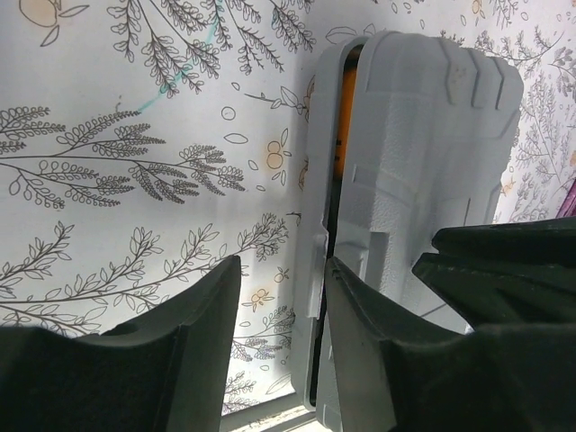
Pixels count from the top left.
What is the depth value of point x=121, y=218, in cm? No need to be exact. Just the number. 14
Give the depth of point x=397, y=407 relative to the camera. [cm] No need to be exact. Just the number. 6
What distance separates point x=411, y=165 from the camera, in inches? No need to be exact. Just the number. 6
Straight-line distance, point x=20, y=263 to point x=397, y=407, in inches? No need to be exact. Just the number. 5
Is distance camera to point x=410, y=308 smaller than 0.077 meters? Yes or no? No
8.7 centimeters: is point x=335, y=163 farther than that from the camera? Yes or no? Yes
